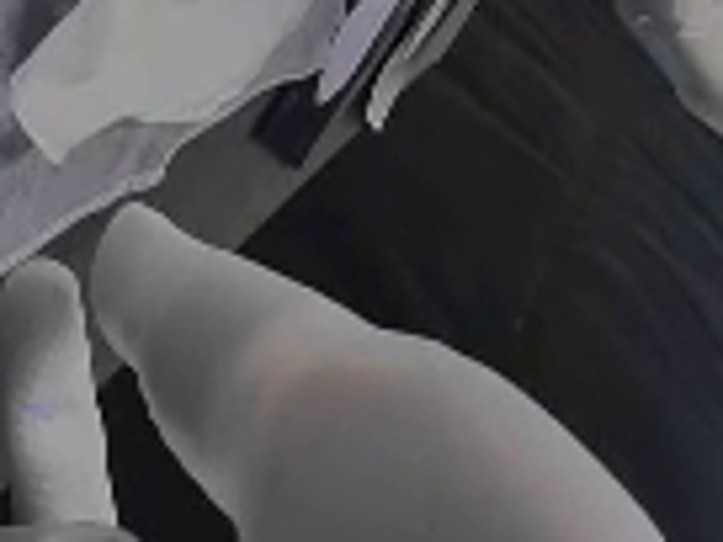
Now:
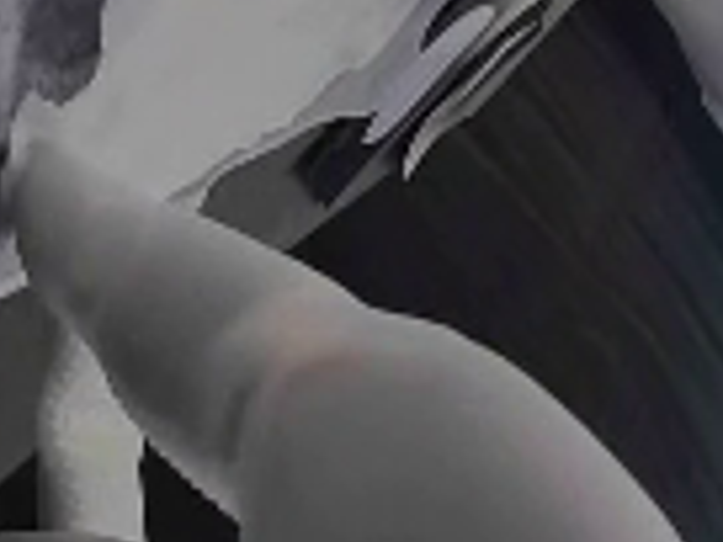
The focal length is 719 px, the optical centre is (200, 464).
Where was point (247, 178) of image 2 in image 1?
[203, 149]
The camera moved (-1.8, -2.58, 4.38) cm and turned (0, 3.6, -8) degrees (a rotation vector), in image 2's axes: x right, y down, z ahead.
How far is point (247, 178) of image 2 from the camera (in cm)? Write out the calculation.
In image 1: (203, 149)
Lens distortion: too large to triangulate
Depth by eye ~ 27.5 cm
